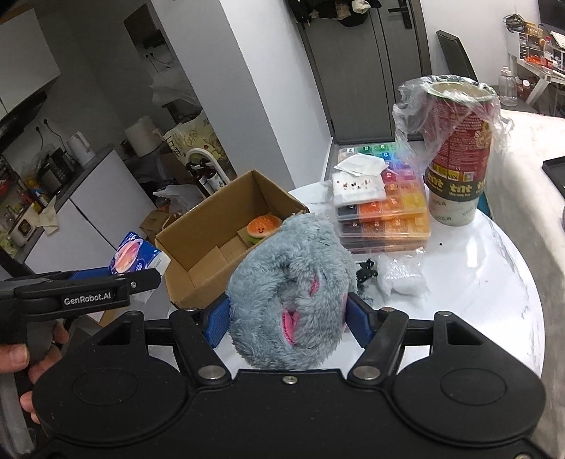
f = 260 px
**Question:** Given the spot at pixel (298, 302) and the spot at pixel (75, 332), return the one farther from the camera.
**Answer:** The spot at pixel (75, 332) is the farther one.

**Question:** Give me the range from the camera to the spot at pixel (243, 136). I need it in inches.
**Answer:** That's 38.7 inches.

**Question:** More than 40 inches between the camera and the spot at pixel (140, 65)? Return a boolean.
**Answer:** true

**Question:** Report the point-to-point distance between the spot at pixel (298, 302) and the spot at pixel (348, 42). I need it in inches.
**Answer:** The distance is about 68.5 inches.

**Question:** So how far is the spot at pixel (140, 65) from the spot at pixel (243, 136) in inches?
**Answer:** About 55.0 inches, straight-line.

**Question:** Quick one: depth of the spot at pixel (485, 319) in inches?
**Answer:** 9.6 inches, roughly.

